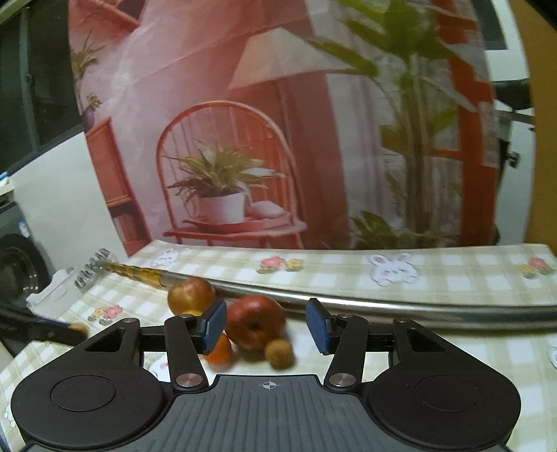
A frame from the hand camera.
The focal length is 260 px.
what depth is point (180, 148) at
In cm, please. Around 67.7 centimeters.
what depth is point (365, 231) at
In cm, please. Around 63.0 centimeters.
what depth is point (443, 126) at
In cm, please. Around 43.7 centimeters.
